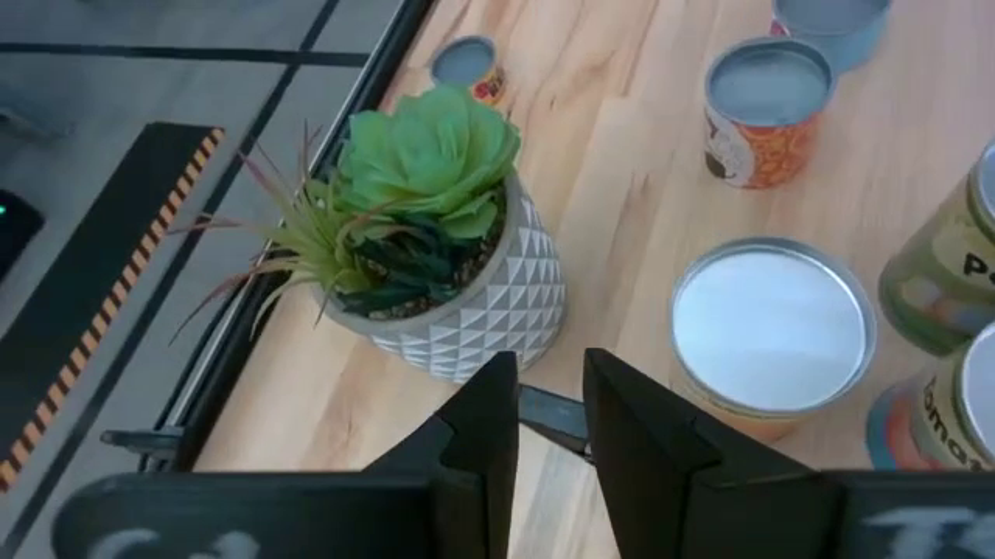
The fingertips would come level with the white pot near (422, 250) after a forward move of 12.5 centimeters.
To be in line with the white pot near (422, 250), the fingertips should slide 4.7 centimeters left.
